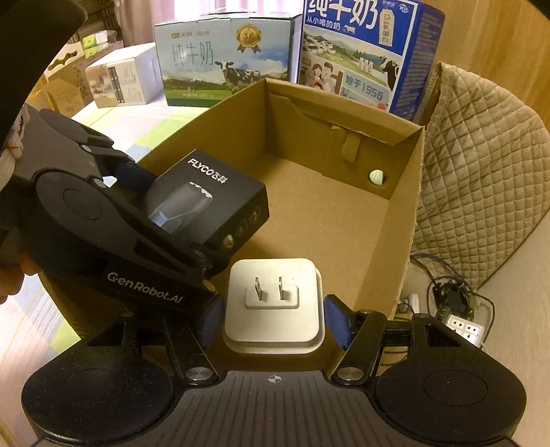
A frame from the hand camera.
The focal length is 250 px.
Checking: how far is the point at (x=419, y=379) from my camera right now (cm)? around 5.0 centimeters
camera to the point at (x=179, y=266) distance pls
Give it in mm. around 104 millimeters
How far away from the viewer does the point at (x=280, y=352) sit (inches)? around 4.8 inches
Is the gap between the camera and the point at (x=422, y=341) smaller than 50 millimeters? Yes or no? no
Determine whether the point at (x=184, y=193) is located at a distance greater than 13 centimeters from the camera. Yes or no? yes
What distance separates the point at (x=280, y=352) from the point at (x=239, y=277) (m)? around 0.048 meters
